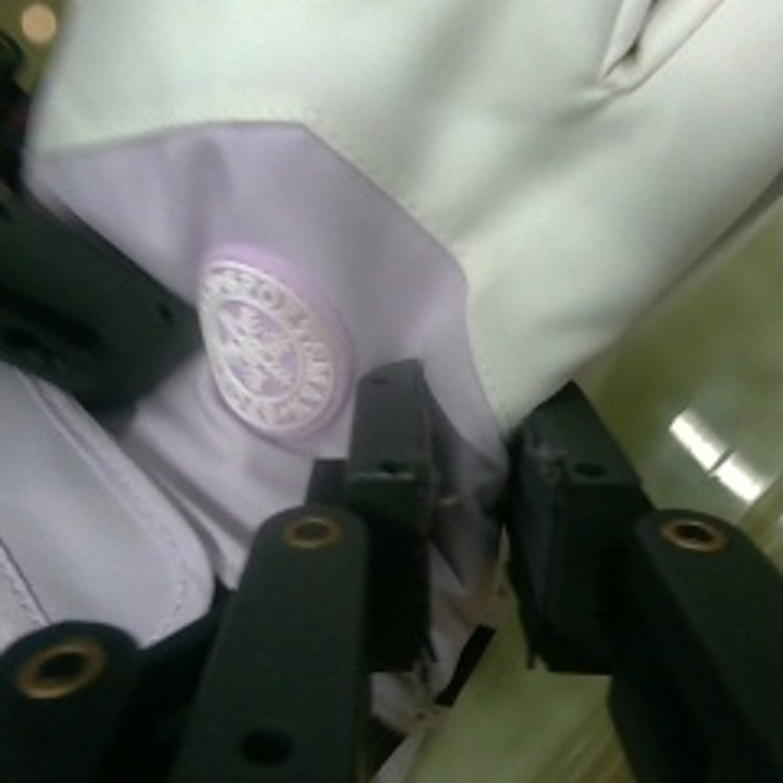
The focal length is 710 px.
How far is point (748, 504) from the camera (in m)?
0.15
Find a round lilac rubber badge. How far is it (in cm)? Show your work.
Location: (272, 331)
Endpoints: (253, 251), (299, 435)
Size in pixels = sqrt((299 - 253)^2 + (435 - 251)^2) = 190 px
Physical size ≈ 2.5 cm
Depth = focal length * physical size / size in pixels = 710 * 2.5 / 190 = 9.3 cm
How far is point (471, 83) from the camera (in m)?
0.08
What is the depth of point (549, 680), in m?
0.14
